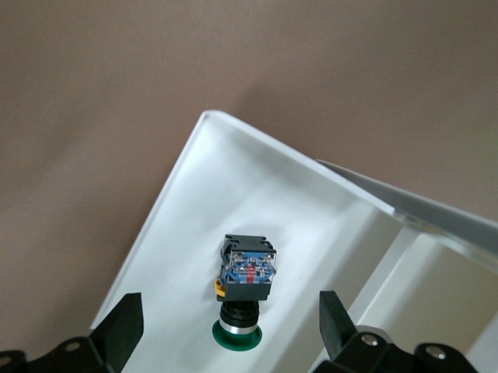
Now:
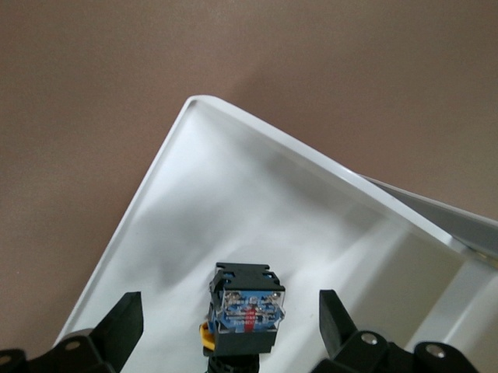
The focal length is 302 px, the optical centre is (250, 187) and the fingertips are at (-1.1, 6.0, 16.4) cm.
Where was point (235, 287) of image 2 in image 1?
[239, 249]
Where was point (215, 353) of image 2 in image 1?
[226, 298]
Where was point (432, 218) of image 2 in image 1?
[380, 196]
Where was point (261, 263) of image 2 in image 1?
[259, 235]
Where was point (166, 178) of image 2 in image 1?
[185, 174]
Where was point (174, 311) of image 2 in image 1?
[195, 272]
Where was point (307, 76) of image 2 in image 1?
[298, 86]
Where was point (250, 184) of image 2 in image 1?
[250, 174]
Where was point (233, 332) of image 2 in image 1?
[238, 283]
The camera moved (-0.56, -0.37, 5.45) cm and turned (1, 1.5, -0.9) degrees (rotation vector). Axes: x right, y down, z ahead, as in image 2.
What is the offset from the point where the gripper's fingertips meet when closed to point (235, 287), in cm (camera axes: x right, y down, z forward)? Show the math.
Match in image 1: (239, 249)
Lens distortion: small
Without the rotation = (239, 249) rotated by (-1, -1.5, 0.9) degrees = (230, 254)
Parallax in y = 254 - 287 = -33 px
Pixels from centre = 254 - 187 = 67 px
Depth = (focal length × move down - pixels from centre × move ahead) / parallax = (302 × (-0.37) - 67 × 5.45) / (-33) = (-111.74 - 365.15) / (-33) = -476.89 / (-33) = 14.5 cm
Right of the camera = (x - centre x) × depth / focal length = (235 - 250) × 14.5 / 302 = -0.7 cm
Down from the camera = (y - centre y) × depth / focal length = (287 - 187) × 14.5 / 302 = 4.8 cm
From the fingertips = (right, down, depth) - fingertips = (-0.7, 4.8, 14.5) - (-1.1, 6.0, 16.4) = (0.4, -1.2, -1.9) cm
Between the fingers? maybe
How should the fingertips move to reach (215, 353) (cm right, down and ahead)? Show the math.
Match in image 1: (226, 298)
Lens distortion: small
Without the rotation = (226, 298) rotated by (-1, -1.5, 0.9) degrees = (216, 304)
Parallax in y = 304 - 353 = -49 px
Pixels from centre = 304 - 187 = 117 px
Depth = (focal length × move down - pixels from centre × move ahead) / parallax = (302 × (-0.37) - 117 × 5.45) / (-49) = (-111.74 - 637.65) / (-49) = -749.39 / (-49) = 15.3 cm
Right of the camera = (x - centre x) × depth / focal length = (215 - 250) × 15.3 / 302 = -1.8 cm
Down from the camera = (y - centre y) × depth / focal length = (353 - 187) × 15.3 / 302 = 8.4 cm
From the fingertips = (right, down, depth) - fingertips = (-1.8, 8.4, 15.3) - (-1.1, 6.0, 16.4) = (-0.7, 2.4, -1.1) cm
Between the fingers? no
